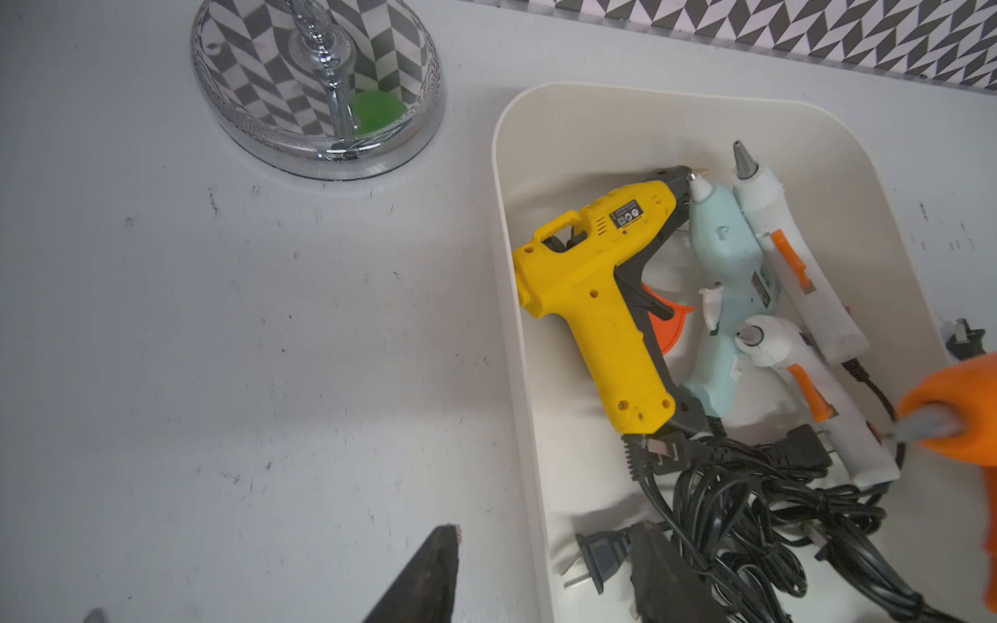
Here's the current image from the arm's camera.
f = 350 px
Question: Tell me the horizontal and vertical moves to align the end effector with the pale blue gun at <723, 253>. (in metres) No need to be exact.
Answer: 0.14 right; 0.02 up

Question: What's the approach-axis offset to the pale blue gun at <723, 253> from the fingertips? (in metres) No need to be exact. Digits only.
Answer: 0.16

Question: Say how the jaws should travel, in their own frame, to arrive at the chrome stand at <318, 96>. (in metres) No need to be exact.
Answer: 0.13 left; 0.11 up; 0.20 forward

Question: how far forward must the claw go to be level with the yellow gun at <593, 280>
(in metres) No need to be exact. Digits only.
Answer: 0.12

